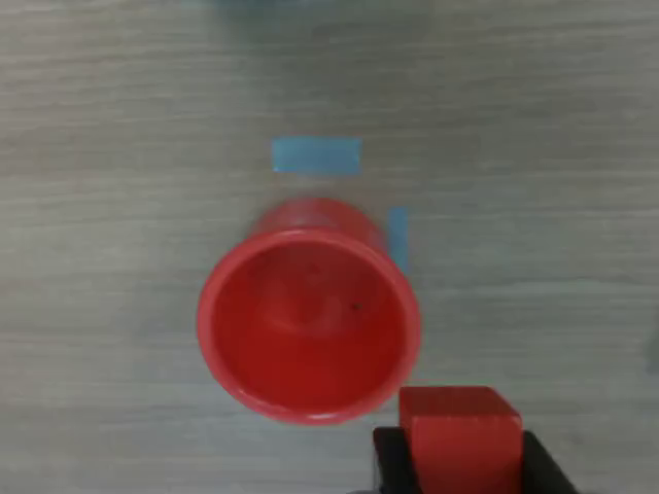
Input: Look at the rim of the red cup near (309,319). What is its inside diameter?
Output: approx. 84mm
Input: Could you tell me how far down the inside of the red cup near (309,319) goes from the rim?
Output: approx. 71mm
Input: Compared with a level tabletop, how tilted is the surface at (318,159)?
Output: approx. 1°
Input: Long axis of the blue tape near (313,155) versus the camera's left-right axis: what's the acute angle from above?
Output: approx. 0°
